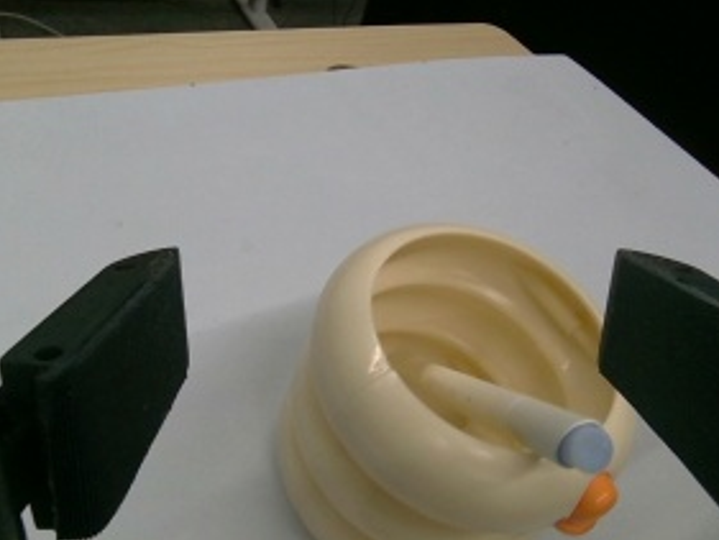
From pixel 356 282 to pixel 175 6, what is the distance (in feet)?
5.898

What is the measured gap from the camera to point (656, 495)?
0.259 m

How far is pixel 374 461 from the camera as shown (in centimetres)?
14.5

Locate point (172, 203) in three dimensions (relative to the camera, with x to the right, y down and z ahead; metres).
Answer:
(-0.100, -0.036, 0.298)

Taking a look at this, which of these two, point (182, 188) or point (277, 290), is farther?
point (182, 188)

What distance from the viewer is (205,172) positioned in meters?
0.320

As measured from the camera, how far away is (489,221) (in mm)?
359

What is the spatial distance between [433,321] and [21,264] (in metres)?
0.186

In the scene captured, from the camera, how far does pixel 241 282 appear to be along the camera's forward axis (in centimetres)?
27.5

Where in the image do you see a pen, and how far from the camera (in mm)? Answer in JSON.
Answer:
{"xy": [513, 418], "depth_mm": 141}

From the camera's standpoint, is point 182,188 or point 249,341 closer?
point 249,341

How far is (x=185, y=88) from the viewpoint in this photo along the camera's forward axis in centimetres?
36.7

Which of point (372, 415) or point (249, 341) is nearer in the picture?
point (372, 415)

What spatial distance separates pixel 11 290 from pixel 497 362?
0.210 metres

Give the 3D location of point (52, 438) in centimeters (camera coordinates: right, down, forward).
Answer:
(-3.7, 2.0, 6.6)

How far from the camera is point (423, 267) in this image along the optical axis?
20.4 centimetres

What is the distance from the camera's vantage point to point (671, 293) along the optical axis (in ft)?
0.286

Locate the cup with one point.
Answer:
(456, 418)
